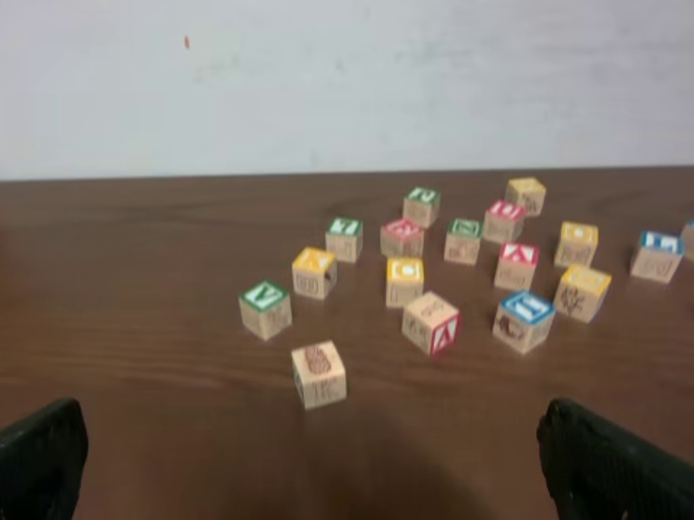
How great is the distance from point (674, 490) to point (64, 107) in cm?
68.5

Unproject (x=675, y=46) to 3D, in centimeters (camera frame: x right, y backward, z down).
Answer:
(35.7, -54.0, -23.3)

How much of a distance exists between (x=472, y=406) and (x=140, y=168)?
0.522 metres

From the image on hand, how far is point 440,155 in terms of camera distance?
0.612 meters

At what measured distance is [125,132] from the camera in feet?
1.934

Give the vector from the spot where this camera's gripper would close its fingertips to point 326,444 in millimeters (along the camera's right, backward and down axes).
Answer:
(-5, -204, 84)

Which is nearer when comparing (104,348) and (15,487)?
(15,487)

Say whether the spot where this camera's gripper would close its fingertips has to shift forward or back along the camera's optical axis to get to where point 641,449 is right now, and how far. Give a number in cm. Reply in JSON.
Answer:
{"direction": "back", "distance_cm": 2.0}

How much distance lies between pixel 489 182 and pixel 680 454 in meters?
0.361

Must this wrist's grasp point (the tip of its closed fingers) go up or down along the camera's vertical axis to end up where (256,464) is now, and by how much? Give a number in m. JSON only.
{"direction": "down", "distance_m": 0.093}

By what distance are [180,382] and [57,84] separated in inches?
17.53

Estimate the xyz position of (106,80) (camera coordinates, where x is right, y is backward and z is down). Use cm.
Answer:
(-29.5, -55.1, -22.1)

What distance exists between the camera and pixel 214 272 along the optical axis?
0.447 metres

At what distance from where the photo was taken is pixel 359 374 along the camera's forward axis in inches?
13.59

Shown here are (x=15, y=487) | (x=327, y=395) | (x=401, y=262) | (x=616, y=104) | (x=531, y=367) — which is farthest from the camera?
(x=616, y=104)

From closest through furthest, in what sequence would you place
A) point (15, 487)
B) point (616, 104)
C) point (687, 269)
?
point (15, 487), point (687, 269), point (616, 104)

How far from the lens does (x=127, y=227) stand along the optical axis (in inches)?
20.35

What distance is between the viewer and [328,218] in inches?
20.71

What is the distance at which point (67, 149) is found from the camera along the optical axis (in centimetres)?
60.4

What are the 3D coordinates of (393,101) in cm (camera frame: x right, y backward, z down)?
(5.5, -57.1, -19.0)

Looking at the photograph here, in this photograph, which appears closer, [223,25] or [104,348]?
[104,348]

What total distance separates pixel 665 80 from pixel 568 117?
104mm

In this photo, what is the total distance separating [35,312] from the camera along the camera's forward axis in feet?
1.313

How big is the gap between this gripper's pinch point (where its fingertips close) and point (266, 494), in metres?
0.208

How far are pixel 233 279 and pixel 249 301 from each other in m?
0.077

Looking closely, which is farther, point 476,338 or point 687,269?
point 687,269

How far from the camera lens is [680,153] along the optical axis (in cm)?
61.4
